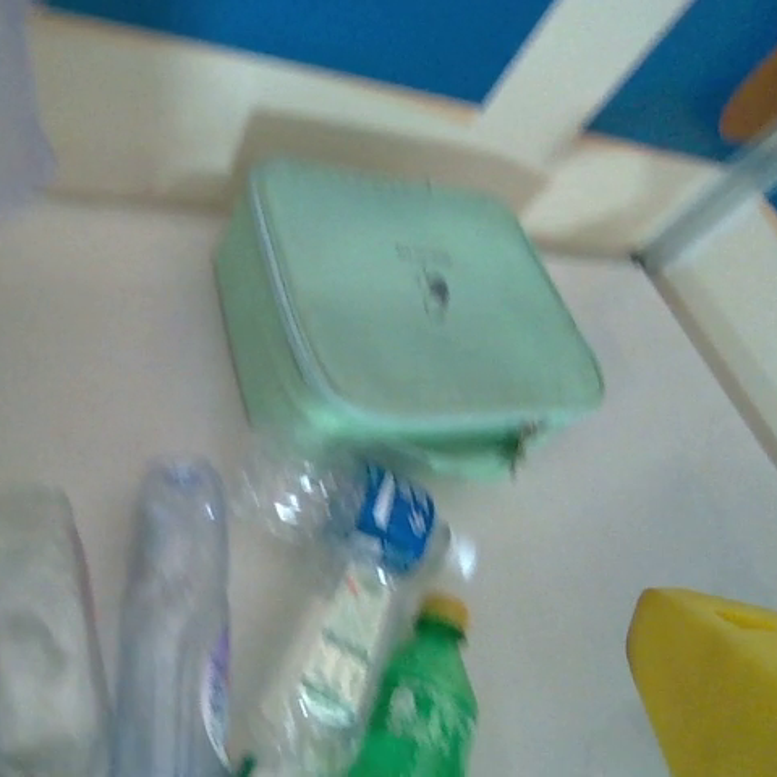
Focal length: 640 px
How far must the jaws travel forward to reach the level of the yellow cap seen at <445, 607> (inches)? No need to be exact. 8 inches
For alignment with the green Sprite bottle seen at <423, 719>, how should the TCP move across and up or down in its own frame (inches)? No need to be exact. 2 inches to the right, 8 inches down
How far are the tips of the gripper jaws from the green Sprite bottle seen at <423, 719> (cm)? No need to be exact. 27 centimetres
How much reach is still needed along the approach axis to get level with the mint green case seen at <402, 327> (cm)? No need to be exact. 33 centimetres
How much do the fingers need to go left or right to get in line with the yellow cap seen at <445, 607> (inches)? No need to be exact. 3 inches to the right
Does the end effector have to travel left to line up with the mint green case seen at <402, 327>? nope
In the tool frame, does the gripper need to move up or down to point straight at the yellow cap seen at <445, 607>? down
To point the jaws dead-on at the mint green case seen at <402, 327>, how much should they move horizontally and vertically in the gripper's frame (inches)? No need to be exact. 3 inches to the right, 3 inches down
